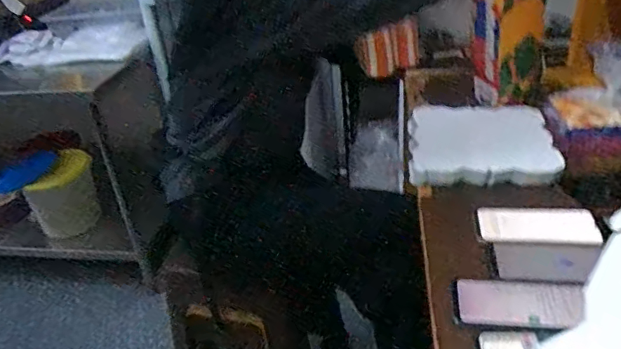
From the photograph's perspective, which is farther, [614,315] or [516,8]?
[516,8]

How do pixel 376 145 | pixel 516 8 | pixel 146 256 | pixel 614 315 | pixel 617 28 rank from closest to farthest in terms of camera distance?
pixel 614 315, pixel 516 8, pixel 617 28, pixel 146 256, pixel 376 145

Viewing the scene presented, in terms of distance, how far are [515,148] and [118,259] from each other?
53.15 inches

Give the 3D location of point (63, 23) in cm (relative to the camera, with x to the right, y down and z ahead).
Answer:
(-83.8, -51.3, 169.7)

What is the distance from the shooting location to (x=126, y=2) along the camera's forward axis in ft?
5.93

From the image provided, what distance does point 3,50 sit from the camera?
158.4 centimetres

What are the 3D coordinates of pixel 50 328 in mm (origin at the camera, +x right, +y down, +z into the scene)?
(-833, 492, 1637)

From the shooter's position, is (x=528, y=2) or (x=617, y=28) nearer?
(x=528, y=2)

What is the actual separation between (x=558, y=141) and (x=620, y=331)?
667 millimetres

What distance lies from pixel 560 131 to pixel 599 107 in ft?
0.27

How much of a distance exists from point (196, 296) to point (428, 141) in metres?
0.57

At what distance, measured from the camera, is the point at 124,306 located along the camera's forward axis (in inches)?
65.79

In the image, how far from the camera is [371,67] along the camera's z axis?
1.78 m

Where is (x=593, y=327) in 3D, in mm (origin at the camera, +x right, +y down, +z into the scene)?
(184, 100, 344)

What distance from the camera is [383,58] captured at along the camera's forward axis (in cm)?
178.5

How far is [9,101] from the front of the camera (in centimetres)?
145.5

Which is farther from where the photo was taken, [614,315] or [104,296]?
[104,296]

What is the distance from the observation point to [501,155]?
0.90 metres

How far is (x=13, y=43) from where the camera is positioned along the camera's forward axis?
156.8 centimetres

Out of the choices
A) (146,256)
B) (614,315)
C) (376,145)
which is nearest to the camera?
(614,315)

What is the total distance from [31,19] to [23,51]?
0.23m

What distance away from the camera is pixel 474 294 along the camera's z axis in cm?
65.4

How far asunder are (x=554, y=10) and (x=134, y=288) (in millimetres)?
1684
